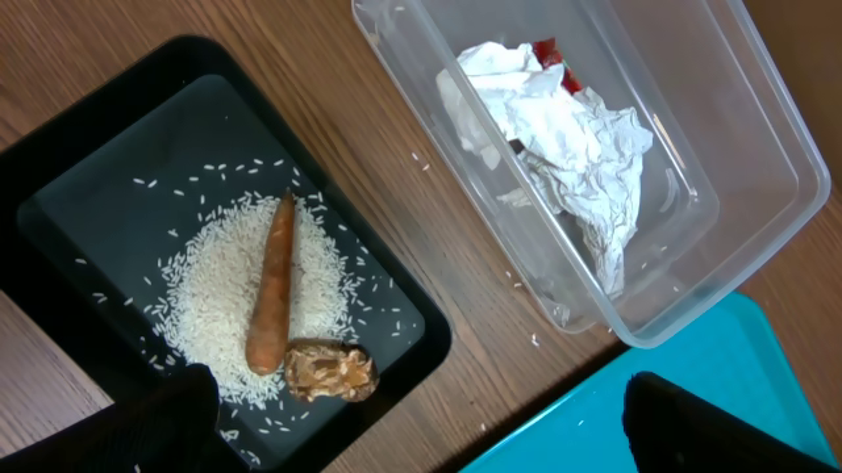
Prompt: Relative to my gripper, is the rice seen at (212, 273) on the left or the right?
Response: left

Prompt: What's the range from the camera to the rice seen at (212, 273)? In centimetres, please.
Response: 29.8

